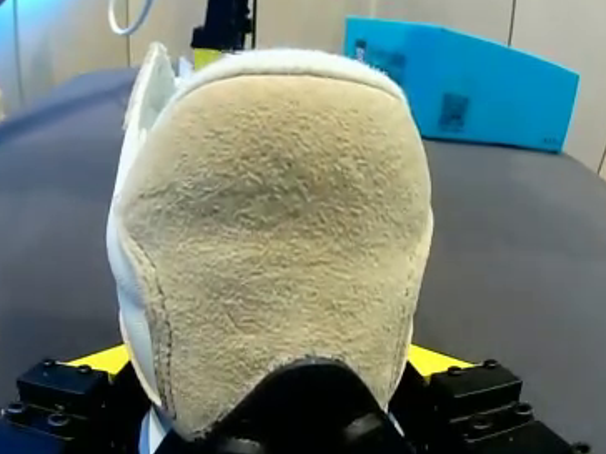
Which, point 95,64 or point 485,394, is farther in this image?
point 95,64

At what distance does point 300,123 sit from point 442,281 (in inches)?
6.39

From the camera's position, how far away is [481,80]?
377 millimetres

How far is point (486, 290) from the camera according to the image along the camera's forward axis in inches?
7.39

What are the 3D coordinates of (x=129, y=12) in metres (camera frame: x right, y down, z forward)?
(-0.930, -1.185, 1.485)

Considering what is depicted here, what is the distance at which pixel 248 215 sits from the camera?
63mm

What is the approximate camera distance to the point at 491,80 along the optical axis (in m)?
0.38

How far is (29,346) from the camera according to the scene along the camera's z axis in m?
0.12

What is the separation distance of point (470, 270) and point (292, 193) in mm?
179

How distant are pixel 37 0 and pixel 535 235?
2297 millimetres

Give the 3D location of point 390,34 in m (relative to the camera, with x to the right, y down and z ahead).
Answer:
(0.136, -0.285, 0.455)

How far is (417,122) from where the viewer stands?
0.42 metres

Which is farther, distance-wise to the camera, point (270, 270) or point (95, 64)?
point (95, 64)

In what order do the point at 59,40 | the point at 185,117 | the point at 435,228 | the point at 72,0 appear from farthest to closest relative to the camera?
the point at 59,40
the point at 72,0
the point at 435,228
the point at 185,117

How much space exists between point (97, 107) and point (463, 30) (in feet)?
6.14

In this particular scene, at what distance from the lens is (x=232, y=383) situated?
6.7 centimetres

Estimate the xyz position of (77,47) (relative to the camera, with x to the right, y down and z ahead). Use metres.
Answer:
(-1.269, -1.034, 1.504)

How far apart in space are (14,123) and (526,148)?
2.596 ft

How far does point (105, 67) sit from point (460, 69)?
1.98m

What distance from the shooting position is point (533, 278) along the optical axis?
19.9cm

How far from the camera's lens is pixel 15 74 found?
53.34 inches

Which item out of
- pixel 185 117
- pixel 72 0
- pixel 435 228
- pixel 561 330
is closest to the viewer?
pixel 185 117
